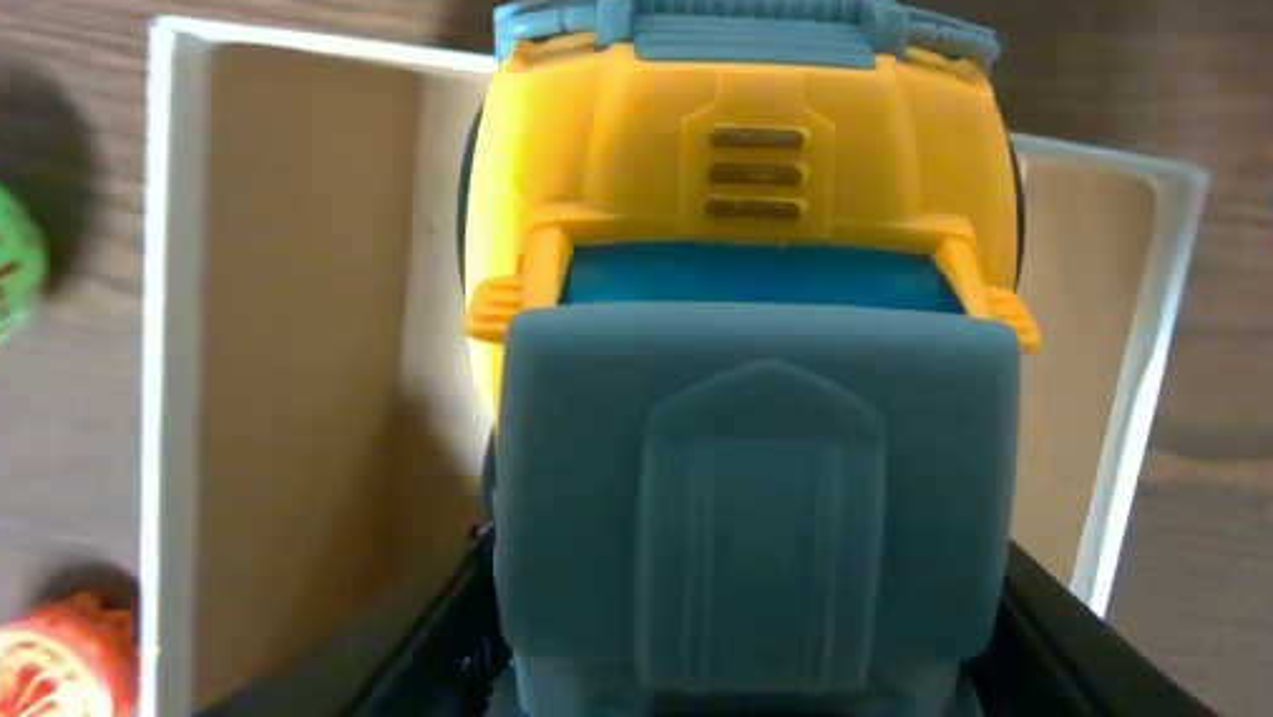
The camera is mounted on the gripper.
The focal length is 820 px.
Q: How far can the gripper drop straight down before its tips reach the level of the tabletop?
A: I'd estimate 15.5 centimetres.
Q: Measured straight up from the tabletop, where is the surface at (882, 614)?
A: Its height is 18.0 centimetres.
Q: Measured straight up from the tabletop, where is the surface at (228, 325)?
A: Its height is 9.0 centimetres.
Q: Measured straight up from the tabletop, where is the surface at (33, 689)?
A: It's 2.3 centimetres up.
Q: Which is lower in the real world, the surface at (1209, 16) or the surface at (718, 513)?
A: It's the surface at (1209, 16).
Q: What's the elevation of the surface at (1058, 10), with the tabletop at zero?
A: It's 0.0 centimetres up.
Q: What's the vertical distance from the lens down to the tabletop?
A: The camera is at 24.2 centimetres.
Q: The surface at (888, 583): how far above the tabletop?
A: Its height is 18.0 centimetres.
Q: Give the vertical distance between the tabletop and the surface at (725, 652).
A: It's 18.3 centimetres up.
